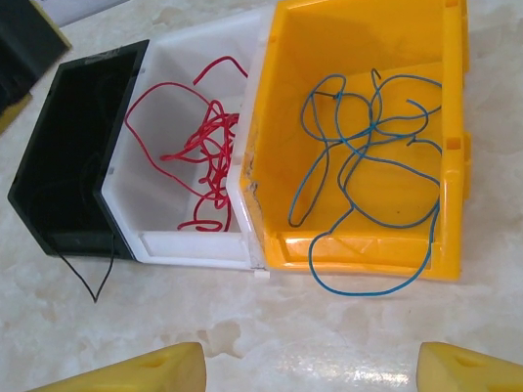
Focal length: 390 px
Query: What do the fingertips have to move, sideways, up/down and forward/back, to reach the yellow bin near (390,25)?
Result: 5.6 cm to the right; 7.6 cm up; 22.2 cm forward.
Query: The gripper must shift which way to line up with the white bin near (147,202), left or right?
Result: Left.
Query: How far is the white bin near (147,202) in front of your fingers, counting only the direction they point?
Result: Roughly 20.9 cm.
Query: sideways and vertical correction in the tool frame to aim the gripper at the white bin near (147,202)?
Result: 12.7 cm to the left; 5.0 cm down.
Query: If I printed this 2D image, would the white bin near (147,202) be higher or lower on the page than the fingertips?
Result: Higher.
